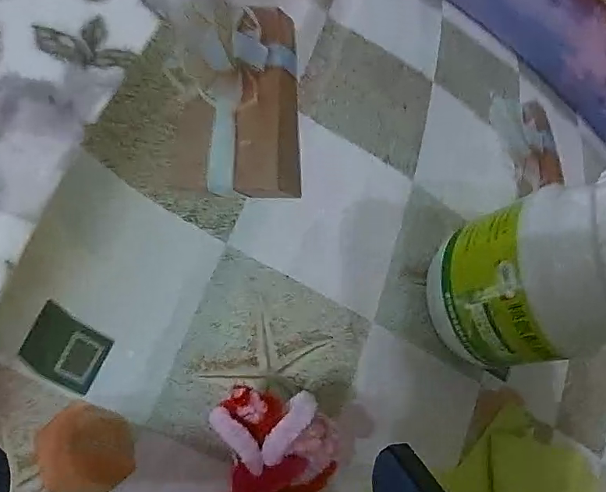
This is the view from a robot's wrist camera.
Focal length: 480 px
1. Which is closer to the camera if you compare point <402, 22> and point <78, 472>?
point <78, 472>
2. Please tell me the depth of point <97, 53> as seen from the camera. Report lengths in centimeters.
16.7 cm, roughly.
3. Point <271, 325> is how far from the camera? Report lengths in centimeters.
Its depth is about 16.1 cm.
